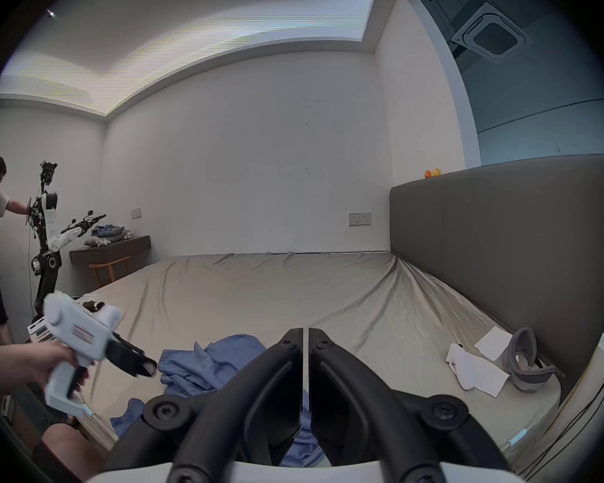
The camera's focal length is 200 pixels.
1. The point at <155, 144> to the point at <160, 182>, how far?
A. 8in B. 17in
B
2. Please tell me whether the point at <462, 143> or the point at <322, 200> is farther from the camera.
A. the point at <322, 200> B. the point at <462, 143>
A
3. How far away from the viewer does the point at <376, 333> sit?
A. 19in B. 12in
A
4. How far is the point at <395, 96> from where the picture was taken?
A. 74in B. 43in C. 220in D. 128in
B
